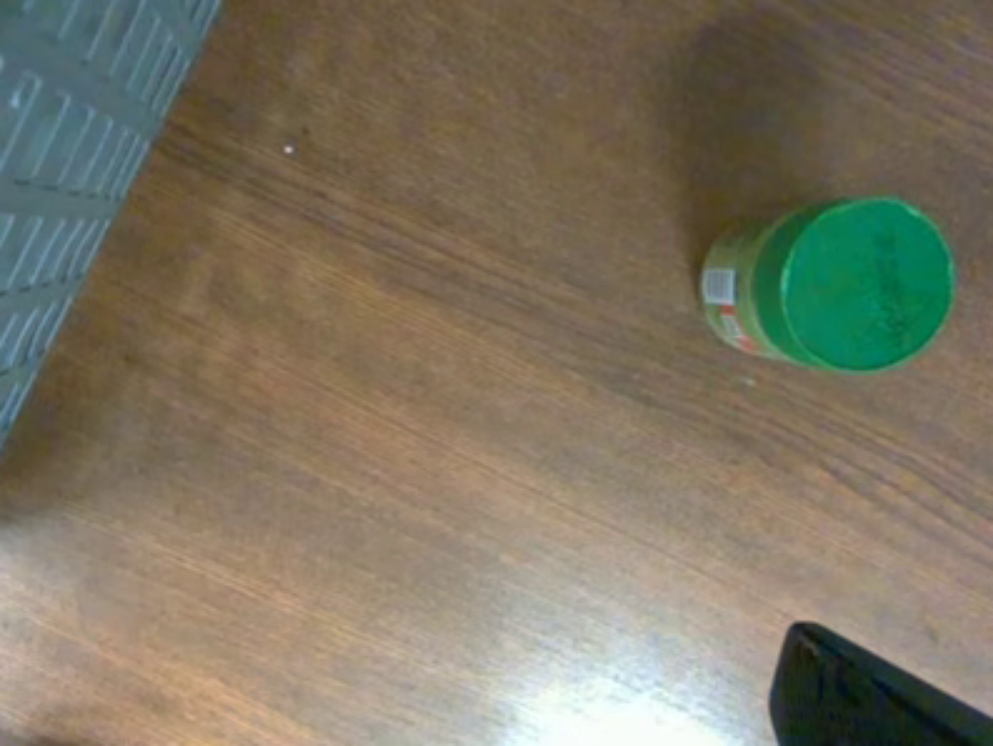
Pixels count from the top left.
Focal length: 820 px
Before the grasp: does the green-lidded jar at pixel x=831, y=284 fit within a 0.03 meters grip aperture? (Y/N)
N
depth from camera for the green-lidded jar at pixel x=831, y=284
12 inches
